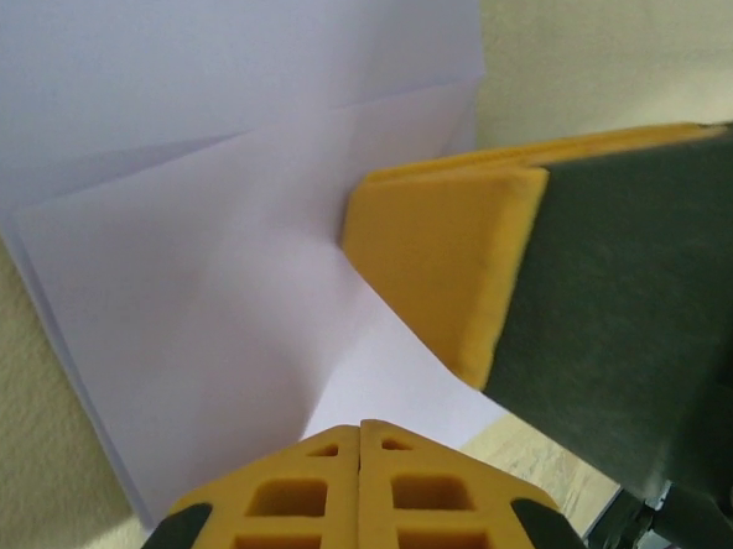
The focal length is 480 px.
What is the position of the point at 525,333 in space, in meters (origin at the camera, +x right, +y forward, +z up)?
(0.024, 0.072, -0.009)

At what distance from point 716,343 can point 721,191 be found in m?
0.021

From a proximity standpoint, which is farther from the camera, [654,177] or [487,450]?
[487,450]

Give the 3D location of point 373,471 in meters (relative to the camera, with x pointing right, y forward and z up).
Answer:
(0.001, 0.071, -0.029)

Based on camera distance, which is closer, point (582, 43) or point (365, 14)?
point (365, 14)

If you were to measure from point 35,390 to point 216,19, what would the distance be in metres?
0.061

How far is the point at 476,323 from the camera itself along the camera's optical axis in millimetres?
74

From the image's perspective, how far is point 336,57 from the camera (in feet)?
0.281

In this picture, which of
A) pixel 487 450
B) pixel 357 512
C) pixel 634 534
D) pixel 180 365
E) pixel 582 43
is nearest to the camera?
pixel 357 512

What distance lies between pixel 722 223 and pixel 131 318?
0.085m

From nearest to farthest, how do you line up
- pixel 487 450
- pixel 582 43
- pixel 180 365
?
pixel 180 365, pixel 582 43, pixel 487 450

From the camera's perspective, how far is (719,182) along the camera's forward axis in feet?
0.202

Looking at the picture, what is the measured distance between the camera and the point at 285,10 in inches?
3.02

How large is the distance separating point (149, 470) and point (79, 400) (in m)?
0.021

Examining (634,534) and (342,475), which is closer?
(342,475)

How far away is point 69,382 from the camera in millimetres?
71

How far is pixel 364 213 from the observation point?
92 millimetres

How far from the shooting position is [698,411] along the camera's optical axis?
0.071 meters

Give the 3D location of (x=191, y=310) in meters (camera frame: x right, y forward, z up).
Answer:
(-0.030, 0.082, -0.006)

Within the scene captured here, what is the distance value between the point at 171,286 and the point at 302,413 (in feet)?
0.148

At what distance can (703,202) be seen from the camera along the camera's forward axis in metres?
0.063

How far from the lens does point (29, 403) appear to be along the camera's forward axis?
0.068 meters
